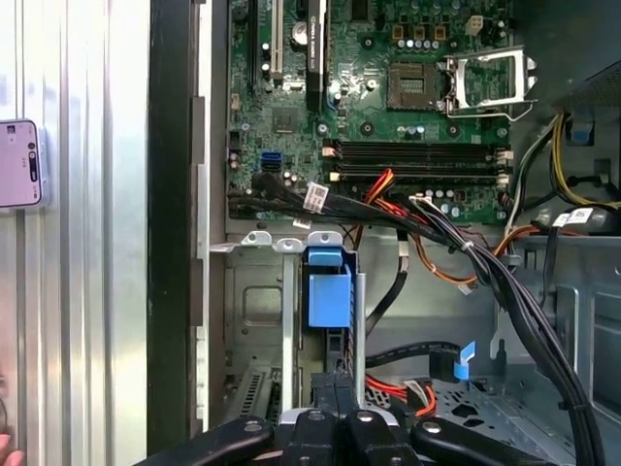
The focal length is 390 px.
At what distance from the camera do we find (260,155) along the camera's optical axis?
32.8 centimetres

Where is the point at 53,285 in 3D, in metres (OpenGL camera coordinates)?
(-0.231, -0.044, -0.345)

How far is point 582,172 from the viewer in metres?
0.34

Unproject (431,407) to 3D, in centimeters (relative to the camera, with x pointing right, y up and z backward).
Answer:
(6.8, -9.4, -21.1)

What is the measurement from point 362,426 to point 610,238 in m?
0.20

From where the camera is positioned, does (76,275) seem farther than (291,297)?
Yes

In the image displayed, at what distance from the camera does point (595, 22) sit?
24.6 cm

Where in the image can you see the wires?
(505,282)

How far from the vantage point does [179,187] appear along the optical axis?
0.571 ft

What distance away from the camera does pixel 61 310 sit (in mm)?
346

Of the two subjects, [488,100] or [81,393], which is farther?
[81,393]

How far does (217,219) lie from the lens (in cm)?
30.3

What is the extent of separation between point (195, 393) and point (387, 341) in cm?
21.2

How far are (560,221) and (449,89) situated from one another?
0.14m

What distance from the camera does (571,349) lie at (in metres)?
0.26

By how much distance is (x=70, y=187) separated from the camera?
13.53 inches

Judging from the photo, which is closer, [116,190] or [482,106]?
[482,106]

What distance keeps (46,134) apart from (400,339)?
1.209ft
